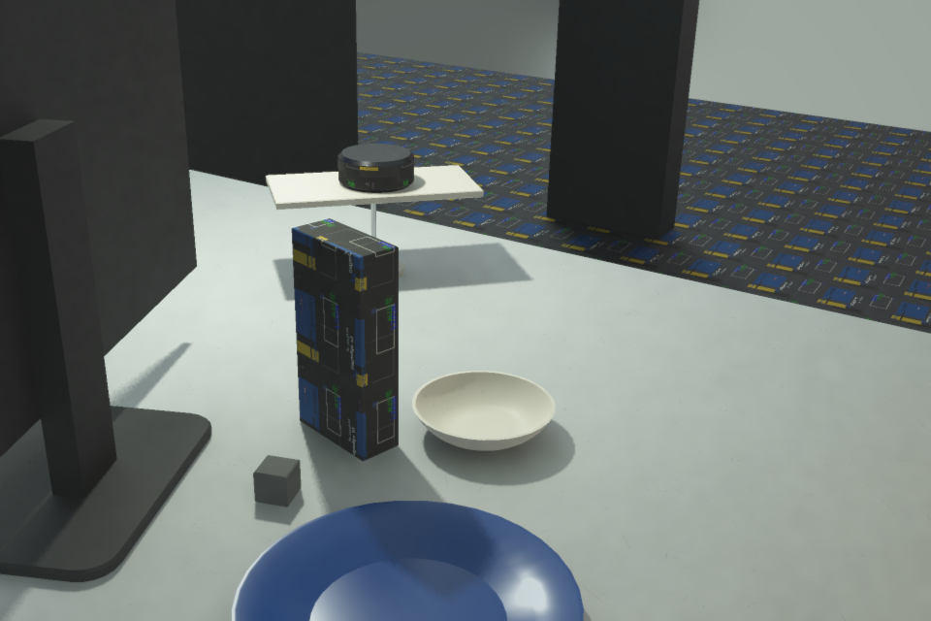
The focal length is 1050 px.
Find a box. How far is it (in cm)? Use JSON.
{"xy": [347, 336], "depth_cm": 82.0}
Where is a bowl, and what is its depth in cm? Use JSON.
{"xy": [483, 408], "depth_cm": 92.9}
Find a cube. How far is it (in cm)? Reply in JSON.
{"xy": [276, 480], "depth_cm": 78.4}
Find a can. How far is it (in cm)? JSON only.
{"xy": [375, 168], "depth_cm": 113.8}
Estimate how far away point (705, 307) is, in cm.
116.2
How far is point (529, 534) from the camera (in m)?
0.735
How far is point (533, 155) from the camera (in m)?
4.006
